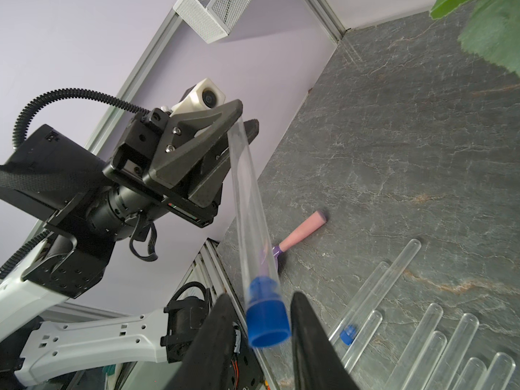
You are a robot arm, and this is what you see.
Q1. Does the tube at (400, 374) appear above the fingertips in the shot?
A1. no

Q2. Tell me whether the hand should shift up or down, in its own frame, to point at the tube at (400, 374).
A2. down

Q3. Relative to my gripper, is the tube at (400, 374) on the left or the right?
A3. right

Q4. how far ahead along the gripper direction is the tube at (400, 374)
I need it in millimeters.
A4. 89 millimeters

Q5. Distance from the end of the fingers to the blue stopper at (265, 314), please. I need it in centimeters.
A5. 1.5 centimeters

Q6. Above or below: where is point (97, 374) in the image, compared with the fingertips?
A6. below

